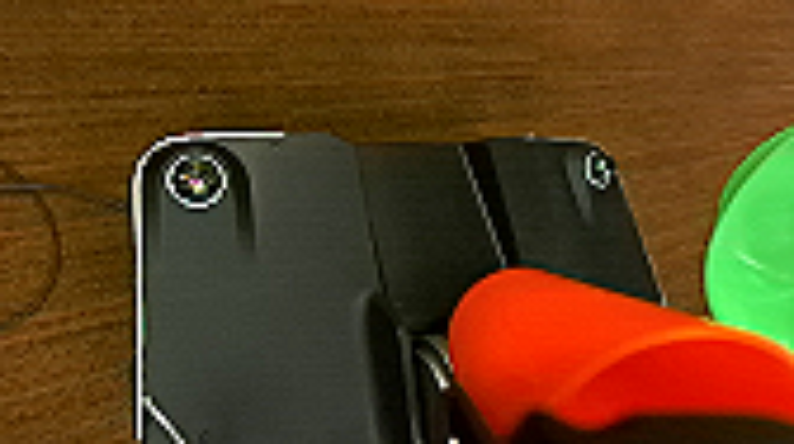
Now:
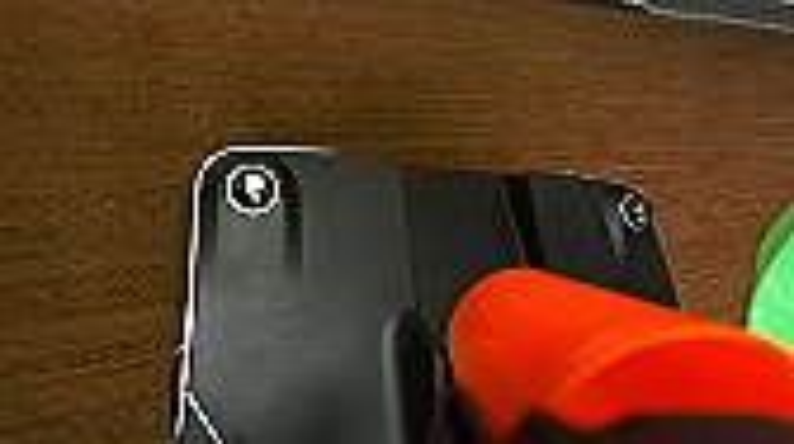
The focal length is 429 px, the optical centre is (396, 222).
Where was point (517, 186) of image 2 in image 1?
[479, 154]
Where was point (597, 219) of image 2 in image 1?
[562, 181]
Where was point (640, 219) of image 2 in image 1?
[603, 176]
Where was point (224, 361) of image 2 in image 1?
[182, 362]
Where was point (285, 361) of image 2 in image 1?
[248, 355]
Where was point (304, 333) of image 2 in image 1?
[265, 324]
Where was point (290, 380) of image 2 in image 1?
[254, 374]
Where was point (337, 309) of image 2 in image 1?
[299, 296]
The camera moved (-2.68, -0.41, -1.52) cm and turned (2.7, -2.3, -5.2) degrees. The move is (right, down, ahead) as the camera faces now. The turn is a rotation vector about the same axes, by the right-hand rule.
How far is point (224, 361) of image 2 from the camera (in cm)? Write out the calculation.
In image 1: (182, 362)
Lens distortion: small
Corrected for the turn = (182, 362) rotated by (-2.7, 2.3, 5.2) degrees = (187, 362)
Shift in x = 187 - 224 = -37 px
Pixels from centre = 187 - 396 = -209 px
Depth = (focal length * move right - pixels from centre * move ahead) / shift = (429 * (-2.68) - (-209) * (-1.52)) / (-37) = (-1149.72 - 317.68) / (-37) = -1467.4 / (-37) = 39.7 cm
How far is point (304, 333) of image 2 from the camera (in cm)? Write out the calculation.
In image 1: (265, 324)
Lens distortion: small
Corrected for the turn = (265, 324) rotated by (-2.7, 2.3, 5.2) degrees = (273, 333)
Shift in x = 273 - 304 = -31 px
Pixels from centre = 273 - 396 = -123 px
Depth = (focal length * move right - pixels from centre * move ahead) / shift = (429 * (-2.68) - (-123) * (-1.52)) / (-31) = (-1149.72 - 186.96) / (-31) = -1336.68 / (-31) = 43.1 cm
